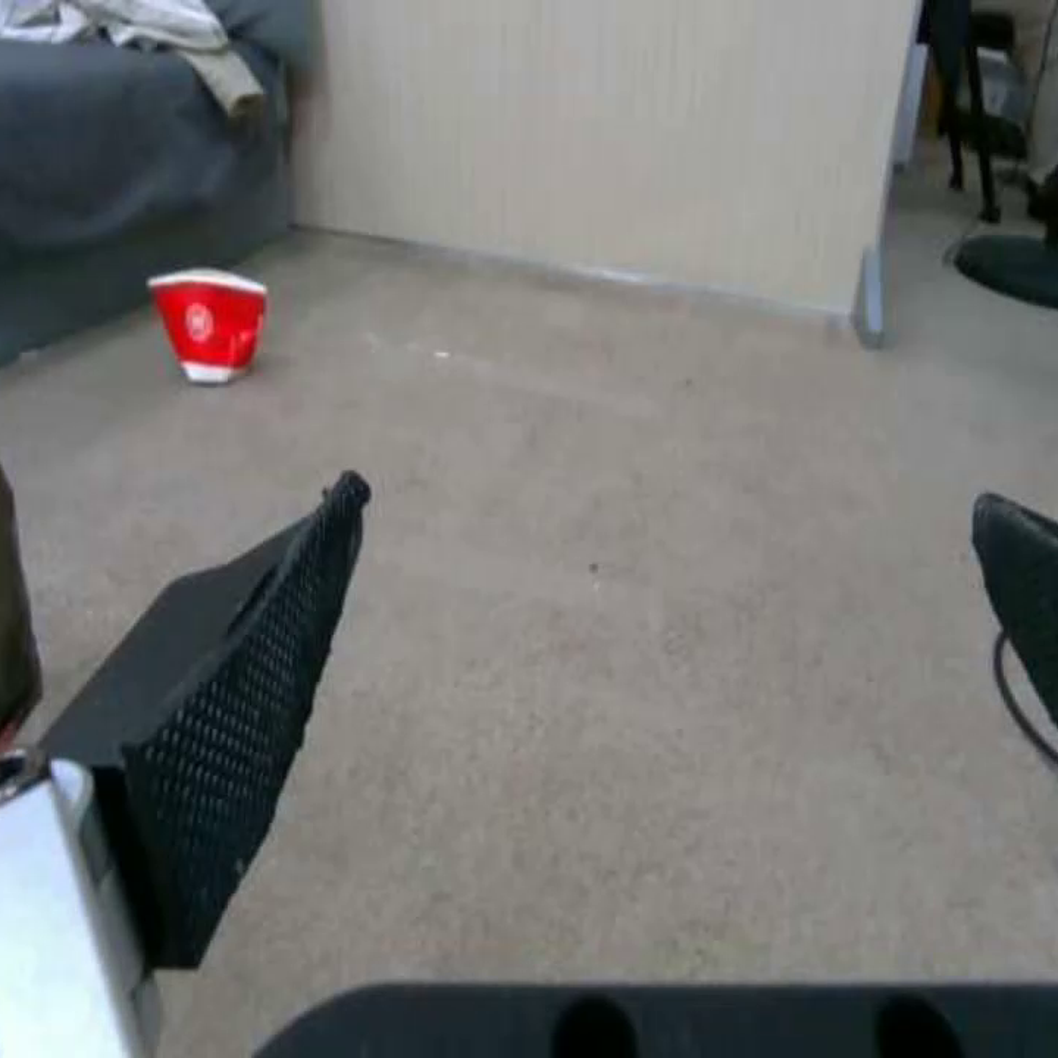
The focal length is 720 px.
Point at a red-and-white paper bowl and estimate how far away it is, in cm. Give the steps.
Pixel: (212, 310)
Edges: (169, 338), (266, 303)
Size in the image = sqrt((266 - 169)^2 + (338 - 303)^2) = 103 px
Physical size ≈ 13.1 cm
Depth = focal length * physical size / size in the image = 720 * 13.1 / 103 = 91.6 cm
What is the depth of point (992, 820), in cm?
52.9
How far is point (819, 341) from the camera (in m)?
1.275
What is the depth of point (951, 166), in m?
2.717
